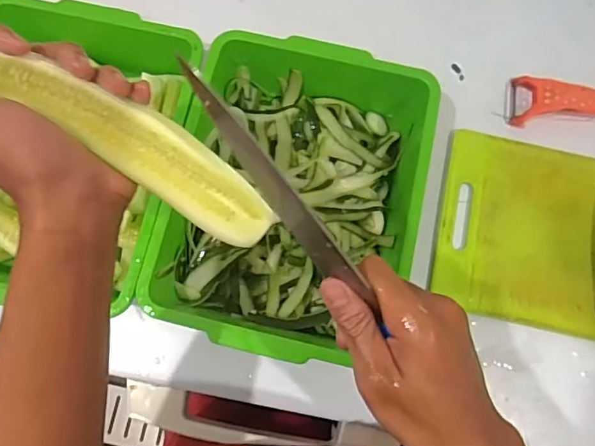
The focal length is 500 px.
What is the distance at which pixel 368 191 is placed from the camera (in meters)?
0.537

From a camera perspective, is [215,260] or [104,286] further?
[215,260]

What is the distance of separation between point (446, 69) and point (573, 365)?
0.365m

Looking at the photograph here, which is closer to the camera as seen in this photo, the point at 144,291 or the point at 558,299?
the point at 144,291

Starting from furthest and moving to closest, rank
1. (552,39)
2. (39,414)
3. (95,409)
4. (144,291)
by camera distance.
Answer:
(552,39)
(144,291)
(95,409)
(39,414)

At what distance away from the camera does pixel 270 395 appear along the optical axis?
53.4 cm

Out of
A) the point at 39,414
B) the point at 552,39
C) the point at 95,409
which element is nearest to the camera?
the point at 39,414

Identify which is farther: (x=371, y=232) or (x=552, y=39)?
(x=552, y=39)

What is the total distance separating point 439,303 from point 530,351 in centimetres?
31.0

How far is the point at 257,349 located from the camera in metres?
0.443

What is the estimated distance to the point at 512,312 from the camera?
0.550 meters

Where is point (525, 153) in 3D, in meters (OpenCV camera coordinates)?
(0.263, -0.081, 0.586)

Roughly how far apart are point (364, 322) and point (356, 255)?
23.2 centimetres

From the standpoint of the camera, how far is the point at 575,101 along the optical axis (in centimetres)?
57.8

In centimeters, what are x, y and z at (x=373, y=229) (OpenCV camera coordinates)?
(8.1, 0.7, 54.2)

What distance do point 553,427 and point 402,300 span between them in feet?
1.193

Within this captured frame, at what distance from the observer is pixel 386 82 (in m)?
0.531

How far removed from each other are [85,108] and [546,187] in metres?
0.504

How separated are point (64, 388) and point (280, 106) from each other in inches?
15.30

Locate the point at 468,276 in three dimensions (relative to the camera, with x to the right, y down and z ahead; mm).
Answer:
(185, 58, 555)

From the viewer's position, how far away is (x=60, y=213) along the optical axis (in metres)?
0.256

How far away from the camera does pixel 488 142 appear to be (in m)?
0.581

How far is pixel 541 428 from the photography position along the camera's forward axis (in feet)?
1.759
